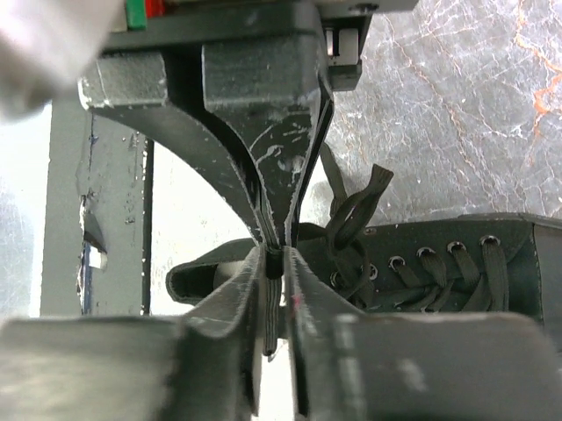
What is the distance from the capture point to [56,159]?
0.34 metres

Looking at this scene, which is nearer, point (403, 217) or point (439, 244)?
point (439, 244)

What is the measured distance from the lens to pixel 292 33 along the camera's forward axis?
6.3 cm

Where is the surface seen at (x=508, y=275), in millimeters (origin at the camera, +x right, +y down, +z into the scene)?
(117, 33, 173)

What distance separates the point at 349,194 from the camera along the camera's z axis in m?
0.25

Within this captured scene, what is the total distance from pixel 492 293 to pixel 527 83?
14.7 centimetres

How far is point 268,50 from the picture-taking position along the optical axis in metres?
0.07

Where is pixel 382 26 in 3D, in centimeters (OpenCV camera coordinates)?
(7.9, -14.1, 26.0)

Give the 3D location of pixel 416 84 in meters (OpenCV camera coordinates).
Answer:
(0.099, -0.091, 0.246)

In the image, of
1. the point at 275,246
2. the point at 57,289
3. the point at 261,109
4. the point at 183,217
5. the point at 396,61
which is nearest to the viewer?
the point at 261,109

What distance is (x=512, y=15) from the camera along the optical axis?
0.23m

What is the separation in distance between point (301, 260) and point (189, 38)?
0.282ft

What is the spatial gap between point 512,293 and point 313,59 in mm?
171

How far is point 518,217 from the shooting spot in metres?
0.19

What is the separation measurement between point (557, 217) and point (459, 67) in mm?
118

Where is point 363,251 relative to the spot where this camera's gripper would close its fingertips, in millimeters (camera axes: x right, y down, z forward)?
(48, 1, 40)

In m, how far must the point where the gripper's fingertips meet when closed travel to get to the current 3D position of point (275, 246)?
0.006

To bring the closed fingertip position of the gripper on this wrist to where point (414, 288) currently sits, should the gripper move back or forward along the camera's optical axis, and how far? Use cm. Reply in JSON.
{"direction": "forward", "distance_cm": 3.2}

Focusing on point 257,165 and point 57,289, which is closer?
point 257,165

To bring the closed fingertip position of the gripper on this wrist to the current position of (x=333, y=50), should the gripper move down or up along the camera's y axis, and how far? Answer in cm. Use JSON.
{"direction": "up", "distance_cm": 7.1}

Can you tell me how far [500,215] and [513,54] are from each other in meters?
0.12

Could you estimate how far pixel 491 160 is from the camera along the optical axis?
0.23m

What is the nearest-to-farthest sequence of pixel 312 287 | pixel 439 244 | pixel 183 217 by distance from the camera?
pixel 312 287, pixel 439 244, pixel 183 217

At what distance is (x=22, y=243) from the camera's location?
13.29 inches

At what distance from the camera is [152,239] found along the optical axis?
29.7cm

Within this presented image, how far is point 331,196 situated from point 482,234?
10.2 cm
